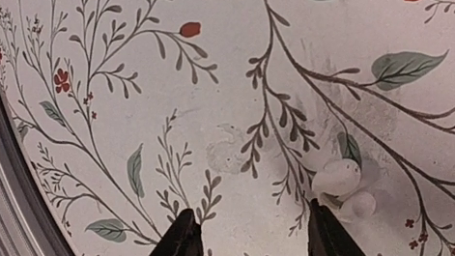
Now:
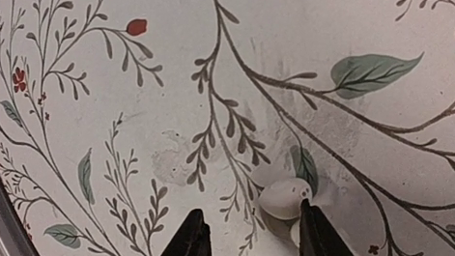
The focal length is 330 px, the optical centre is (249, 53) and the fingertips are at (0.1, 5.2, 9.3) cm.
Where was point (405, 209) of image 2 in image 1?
[436, 185]
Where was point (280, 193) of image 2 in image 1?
[333, 172]
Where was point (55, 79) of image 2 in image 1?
[103, 79]
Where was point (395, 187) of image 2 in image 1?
[427, 166]
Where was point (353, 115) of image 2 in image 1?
[390, 104]
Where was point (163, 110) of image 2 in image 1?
[218, 105]
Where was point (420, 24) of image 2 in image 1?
[445, 26]
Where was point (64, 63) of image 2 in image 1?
[113, 64]
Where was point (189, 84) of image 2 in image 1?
[244, 81]
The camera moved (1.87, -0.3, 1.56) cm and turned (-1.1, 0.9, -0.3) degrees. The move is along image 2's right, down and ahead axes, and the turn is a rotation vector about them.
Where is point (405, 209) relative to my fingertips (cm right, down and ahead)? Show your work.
Match in image 1: (436, 185)
Lens distortion: significant, but it mostly cancels in the depth
Corrected for the turn = (436, 185) rotated by (1.1, -0.9, 0.3) degrees = (427, 178)
Parallax in y = 178 - 209 = -31 px
Pixels from centre = 178 - 53 = 125 px
Depth = (focal length * move down - pixels from centre * move ahead) / parallax = (330 * (-0.3) - 125 * 1.56) / (-31) = (-99 - 195) / (-31) = -294 / (-31) = 9.5 cm
Right of the camera ≈ 5.3 cm
Down from the camera ≈ 5.3 cm
Offset = (right, down, depth) - fingertips = (5.3, 5.3, 9.5) - (0.1, 5.2, 9.3) = (5.2, 0.1, 0.2) cm
Is that point where the fingertips would close? no
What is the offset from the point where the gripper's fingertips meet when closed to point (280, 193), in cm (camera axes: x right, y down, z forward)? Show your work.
Match in image 1: (333, 172)
Lens distortion: too large to triangulate
Depth by eye ≈ 10.1 cm
Right of the camera ≈ 1.0 cm
Down from the camera ≈ 4.6 cm
Offset = (right, down, depth) - fingertips = (1.0, 4.6, 10.1) - (0.1, 5.2, 9.3) = (0.9, -0.6, 0.8) cm
Is that point where the fingertips would close? maybe
